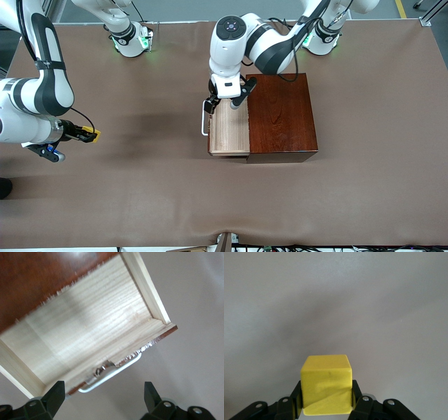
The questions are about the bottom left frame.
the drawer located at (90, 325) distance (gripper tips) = 16.7 centimeters
